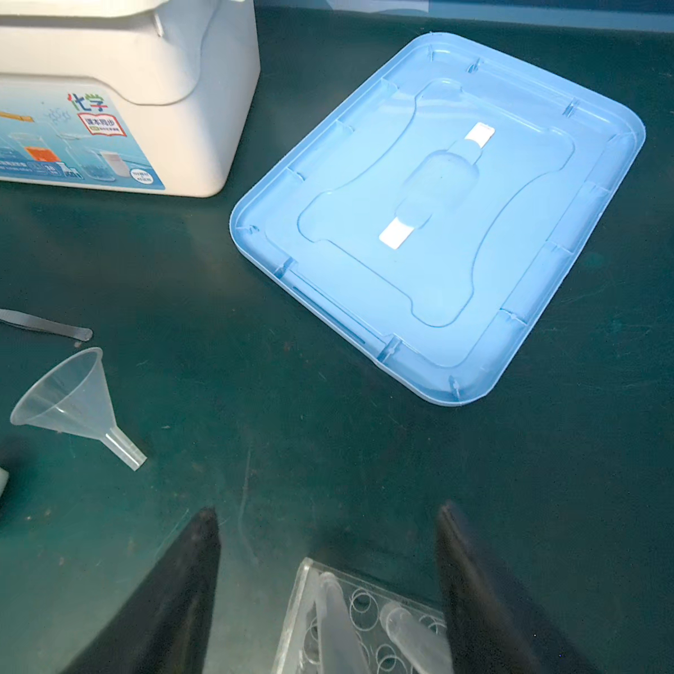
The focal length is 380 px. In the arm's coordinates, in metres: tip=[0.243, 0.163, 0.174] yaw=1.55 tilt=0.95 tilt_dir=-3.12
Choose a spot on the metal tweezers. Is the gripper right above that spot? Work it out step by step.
Metal tweezers: at (22, 319)
Where the gripper would land: (332, 521)
Offset right in the image: about -0.249 m
Offset up in the image: about 0.137 m
Image right, in the arm's axes = (cos(yaw), sin(yaw)) = (cos(1.55), sin(1.55)) = (0.021, 1.000)
Image up, in the arm's axes = (-sin(yaw), cos(yaw)) = (-1.000, 0.021)
Move = offset right * image right + offset up * image up = -0.249 * (0.021, 1.000) + 0.137 * (-1.000, 0.021) = (-0.142, -0.246) m
Goal = tip + move = (0.243, 0.163) + (-0.142, -0.246) = (0.101, -0.083) m
Distance to move = sqrt((-0.142)^2 + (-0.246)^2) = 0.284 m
Lined up (within 0.02 m)? 0.284 >= 0.02, so no
